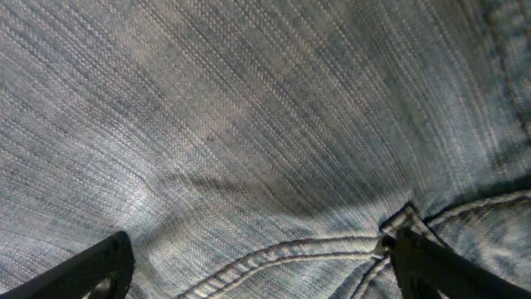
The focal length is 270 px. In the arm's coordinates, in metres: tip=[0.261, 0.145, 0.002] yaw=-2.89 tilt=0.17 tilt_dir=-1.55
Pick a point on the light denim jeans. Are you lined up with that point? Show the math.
Light denim jeans: pixel (253, 131)
Where the gripper would land: (262, 223)
Gap right in the image ≈ -0.004 m
Gap up in the image ≈ 0.038 m
Image right, in the arm's axes = (cos(yaw), sin(yaw)) = (cos(-2.89), sin(-2.89)) = (-0.969, -0.249)
Image up, in the arm's axes = (-sin(yaw), cos(yaw)) = (0.249, -0.969)
Move = gap right × image right + gap up × image up = -0.004 × (-0.969, -0.249) + 0.038 × (0.249, -0.969) = (0.013, -0.036) m
Target = tip + move = (0.261, 0.145) + (0.013, -0.036) = (0.274, 0.109) m
Distance to move = √(0.013² + (-0.036)²) = 0.038 m
Lined up (within 0.02 m)? 0.038 ≥ 0.02, so no
